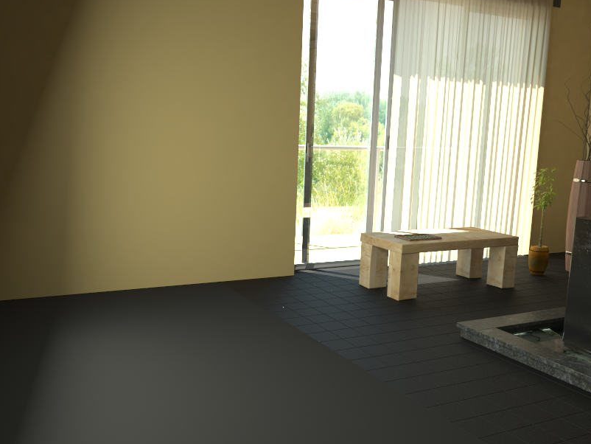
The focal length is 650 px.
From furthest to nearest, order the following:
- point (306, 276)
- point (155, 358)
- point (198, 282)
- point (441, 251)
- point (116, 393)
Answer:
point (441, 251), point (306, 276), point (198, 282), point (155, 358), point (116, 393)

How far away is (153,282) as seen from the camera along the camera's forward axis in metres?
4.69

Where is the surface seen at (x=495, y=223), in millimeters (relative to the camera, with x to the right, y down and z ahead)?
(1883, 18, 6156)

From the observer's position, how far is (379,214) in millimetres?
5792

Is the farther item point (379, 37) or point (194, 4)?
point (379, 37)

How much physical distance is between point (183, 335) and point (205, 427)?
45.2 inches

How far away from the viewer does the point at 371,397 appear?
291 centimetres

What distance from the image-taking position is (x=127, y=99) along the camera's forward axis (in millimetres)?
4421

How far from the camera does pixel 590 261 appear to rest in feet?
11.4

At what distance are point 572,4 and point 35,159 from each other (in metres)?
5.05

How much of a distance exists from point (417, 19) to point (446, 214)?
1689 millimetres

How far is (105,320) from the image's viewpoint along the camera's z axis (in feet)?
12.7

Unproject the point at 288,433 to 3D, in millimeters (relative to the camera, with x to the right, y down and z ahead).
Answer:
(-27, 825, 2541)

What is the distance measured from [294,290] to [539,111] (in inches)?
124

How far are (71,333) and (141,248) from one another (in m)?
1.08

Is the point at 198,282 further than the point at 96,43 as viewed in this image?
Yes

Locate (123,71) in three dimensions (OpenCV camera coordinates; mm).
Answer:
(-1151, -1008, 4381)

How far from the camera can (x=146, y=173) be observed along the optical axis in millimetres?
4555

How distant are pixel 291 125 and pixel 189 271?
1358 mm

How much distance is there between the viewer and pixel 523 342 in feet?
11.5

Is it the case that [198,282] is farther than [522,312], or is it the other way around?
[198,282]

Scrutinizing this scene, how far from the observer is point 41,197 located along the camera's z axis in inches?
167

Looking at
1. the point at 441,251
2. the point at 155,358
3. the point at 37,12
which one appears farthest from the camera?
the point at 441,251
